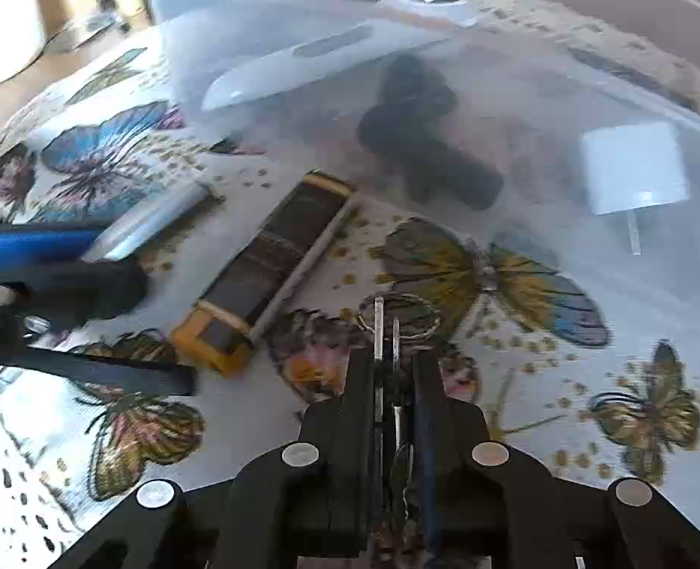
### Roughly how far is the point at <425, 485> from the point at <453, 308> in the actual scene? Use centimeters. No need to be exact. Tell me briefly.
Just about 7 cm.

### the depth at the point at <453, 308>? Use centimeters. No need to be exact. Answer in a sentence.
I'd estimate 14 cm.

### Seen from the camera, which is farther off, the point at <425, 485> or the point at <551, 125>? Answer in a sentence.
The point at <551, 125> sits farther back.

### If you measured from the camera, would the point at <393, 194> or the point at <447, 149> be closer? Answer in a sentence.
The point at <447, 149> is closer to the camera.

